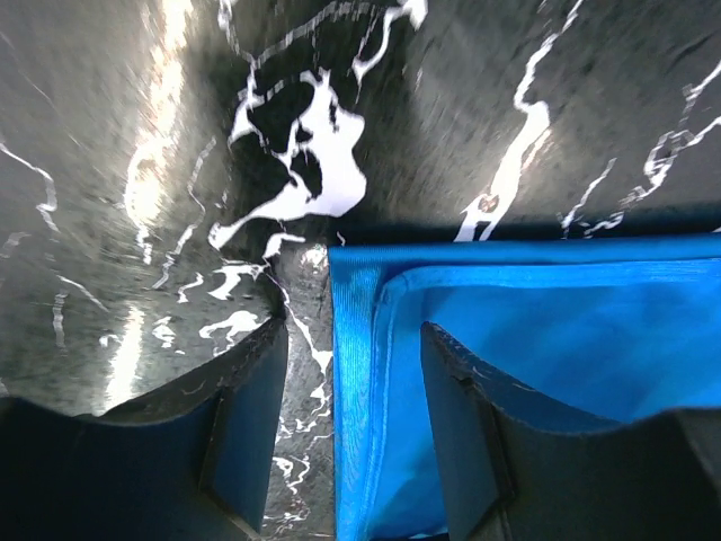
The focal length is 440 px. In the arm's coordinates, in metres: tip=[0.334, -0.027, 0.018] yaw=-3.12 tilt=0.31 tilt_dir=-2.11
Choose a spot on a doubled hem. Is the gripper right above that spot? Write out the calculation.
Doubled hem: pixel (355, 338)
Going straight down, the gripper lands at: (355, 328)
Offset right in the picture ≈ 0.000 m
Offset up in the picture ≈ -0.004 m
Picture right, in the arm's axes = (cos(yaw), sin(yaw)) = (cos(-3.12), sin(-3.12)) = (-1.000, -0.022)
Picture up, in the arm's axes = (-sin(yaw), cos(yaw)) = (0.022, -1.000)
Move = offset right × picture right + offset up × picture up = 0.000 × (-1.000, -0.022) + (-0.004) × (0.022, -1.000) = (0.000, 0.004) m
New position = tip + move = (0.334, -0.027) + (0.000, 0.004) = (0.334, -0.023) m
Distance to move = √(0.000² + 0.004²) = 0.004 m
Lined up (within 0.02 m)? 0.004 < 0.02, so yes
